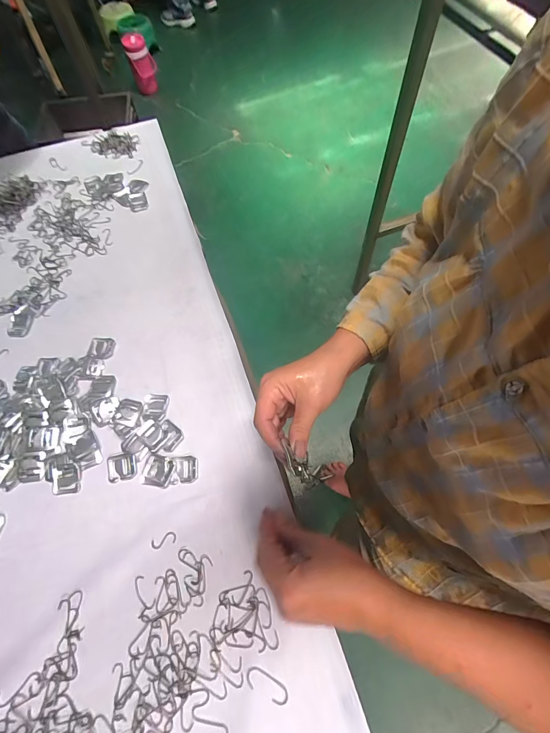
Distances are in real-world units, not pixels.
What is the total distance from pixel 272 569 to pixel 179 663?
6.31 inches

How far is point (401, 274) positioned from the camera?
36.3cm

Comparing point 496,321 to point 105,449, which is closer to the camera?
point 496,321

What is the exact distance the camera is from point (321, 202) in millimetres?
1696

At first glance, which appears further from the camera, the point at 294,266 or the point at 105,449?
the point at 294,266

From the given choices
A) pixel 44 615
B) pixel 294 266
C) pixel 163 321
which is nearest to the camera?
pixel 44 615

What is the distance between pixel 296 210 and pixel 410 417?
5.165ft

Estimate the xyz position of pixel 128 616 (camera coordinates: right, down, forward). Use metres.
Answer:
(-0.150, 0.256, 0.357)

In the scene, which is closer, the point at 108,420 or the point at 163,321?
the point at 108,420

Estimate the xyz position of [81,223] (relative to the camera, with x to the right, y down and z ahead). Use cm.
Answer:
(-32.5, -24.0, 58.6)

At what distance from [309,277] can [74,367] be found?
1233mm

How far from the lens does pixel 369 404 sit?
0.399 metres

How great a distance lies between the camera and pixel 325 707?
1.044ft

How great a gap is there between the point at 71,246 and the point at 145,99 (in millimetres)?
1880

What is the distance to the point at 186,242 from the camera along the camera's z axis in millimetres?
591

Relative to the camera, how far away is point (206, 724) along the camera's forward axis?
320 mm

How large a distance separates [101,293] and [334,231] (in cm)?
133.8

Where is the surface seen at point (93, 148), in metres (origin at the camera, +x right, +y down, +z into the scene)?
(-0.347, -0.416, 0.667)

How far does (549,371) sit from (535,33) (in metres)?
0.183

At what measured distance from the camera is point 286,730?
31.3cm

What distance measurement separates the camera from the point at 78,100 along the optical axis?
1.261 meters

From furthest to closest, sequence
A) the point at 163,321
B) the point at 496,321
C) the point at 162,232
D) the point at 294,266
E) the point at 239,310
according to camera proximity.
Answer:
1. the point at 294,266
2. the point at 239,310
3. the point at 162,232
4. the point at 163,321
5. the point at 496,321

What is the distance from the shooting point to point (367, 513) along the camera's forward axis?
1.520 feet
